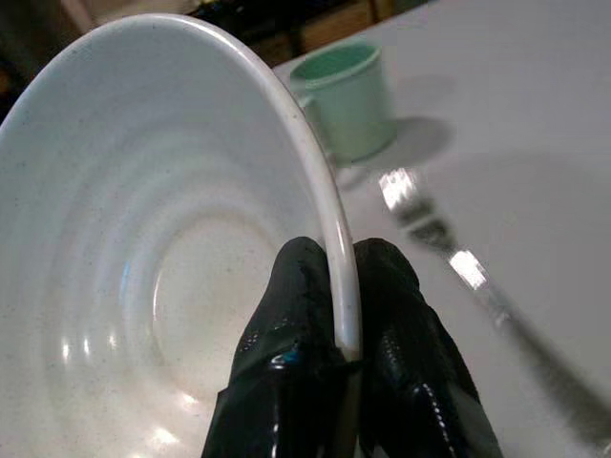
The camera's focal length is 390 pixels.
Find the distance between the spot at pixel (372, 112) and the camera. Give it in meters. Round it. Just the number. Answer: 0.32
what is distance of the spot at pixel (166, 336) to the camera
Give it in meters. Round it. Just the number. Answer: 0.15
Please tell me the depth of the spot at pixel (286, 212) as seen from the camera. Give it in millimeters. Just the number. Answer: 111
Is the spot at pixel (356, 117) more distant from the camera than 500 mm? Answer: no
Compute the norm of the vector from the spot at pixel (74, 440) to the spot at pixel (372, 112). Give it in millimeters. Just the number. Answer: 284
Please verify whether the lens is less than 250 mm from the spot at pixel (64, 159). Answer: yes
